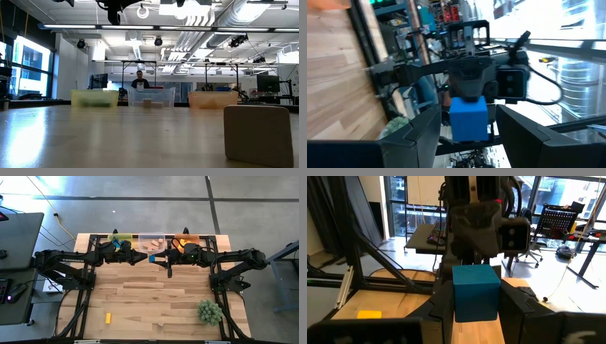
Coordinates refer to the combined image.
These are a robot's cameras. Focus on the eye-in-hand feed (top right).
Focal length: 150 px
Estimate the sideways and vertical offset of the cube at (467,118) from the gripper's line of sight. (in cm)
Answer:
0.2 cm left / 1.1 cm down
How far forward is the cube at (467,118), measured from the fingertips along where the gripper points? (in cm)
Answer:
around 0.9 cm
